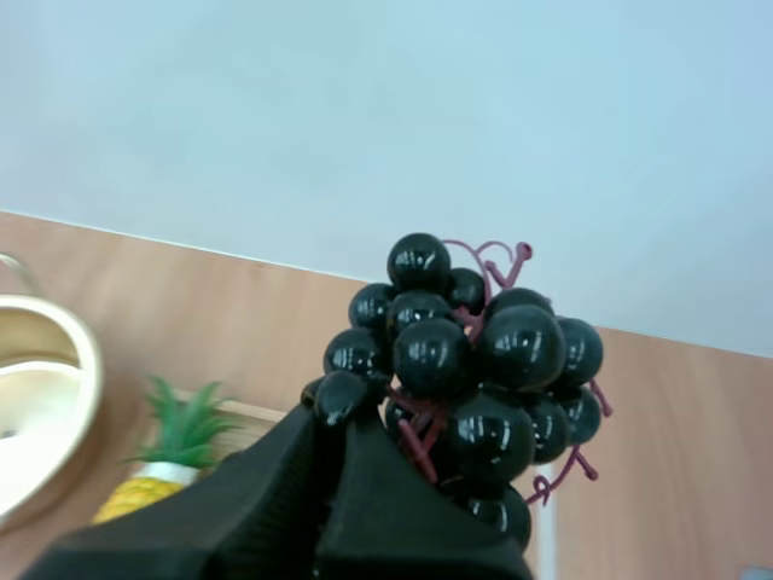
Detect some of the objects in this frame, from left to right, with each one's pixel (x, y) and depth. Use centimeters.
1. white round pot: [51, 376]; 36.5 cm
2. yellow toy pineapple: [182, 447]; 29.8 cm
3. wooden cutting board: [253, 422]; 35.4 cm

